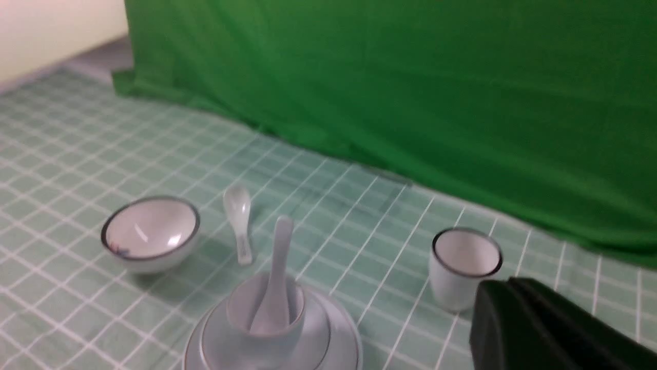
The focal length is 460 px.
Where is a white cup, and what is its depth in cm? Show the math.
Location: (466, 258)
Endpoints: (434, 297), (481, 233)
Span in pixels = √((481 − 434)² + (297 − 233)²) = 79 px
Physical span ≈ 9.3 cm
Distance from the camera = focal length × physical span / span in pixels = 460 × 9.3 / 79 = 54.2 cm
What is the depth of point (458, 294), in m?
0.523
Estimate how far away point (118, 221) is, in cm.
57.8
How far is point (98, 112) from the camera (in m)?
0.876
